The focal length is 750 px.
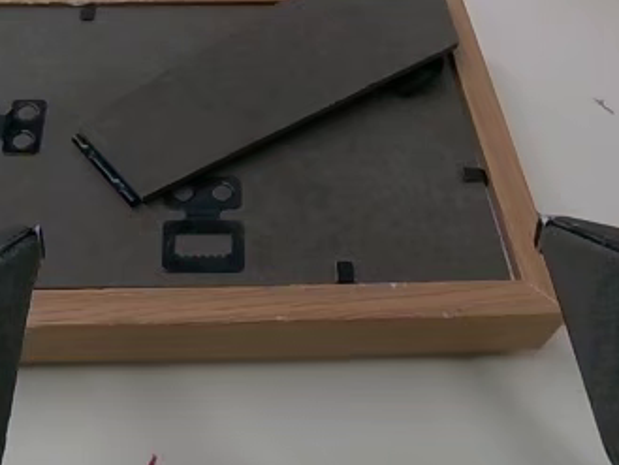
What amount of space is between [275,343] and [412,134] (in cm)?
6.8

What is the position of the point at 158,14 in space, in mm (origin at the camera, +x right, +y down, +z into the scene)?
(-45, -65, 214)

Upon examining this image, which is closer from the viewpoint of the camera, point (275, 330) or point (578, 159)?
point (275, 330)

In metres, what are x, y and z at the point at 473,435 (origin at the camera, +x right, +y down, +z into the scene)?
(0.036, 0.045, 0.174)

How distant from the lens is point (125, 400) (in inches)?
6.72

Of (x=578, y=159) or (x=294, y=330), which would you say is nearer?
(x=294, y=330)

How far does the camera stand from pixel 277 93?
0.640 feet

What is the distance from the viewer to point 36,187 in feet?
0.576

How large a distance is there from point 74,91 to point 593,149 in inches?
6.11

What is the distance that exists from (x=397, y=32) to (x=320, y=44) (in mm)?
23

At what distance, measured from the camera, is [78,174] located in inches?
7.05

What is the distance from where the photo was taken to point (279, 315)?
162 millimetres

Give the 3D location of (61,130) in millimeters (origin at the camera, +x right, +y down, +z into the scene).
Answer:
(-64, -26, 186)

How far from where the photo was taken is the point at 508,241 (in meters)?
0.182

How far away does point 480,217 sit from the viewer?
0.186m

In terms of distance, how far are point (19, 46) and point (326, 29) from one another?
3.47 inches

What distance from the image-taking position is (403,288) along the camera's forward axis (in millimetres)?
170

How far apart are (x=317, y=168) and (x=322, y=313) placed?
0.041 metres

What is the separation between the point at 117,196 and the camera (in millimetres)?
176

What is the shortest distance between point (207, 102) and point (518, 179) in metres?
0.081
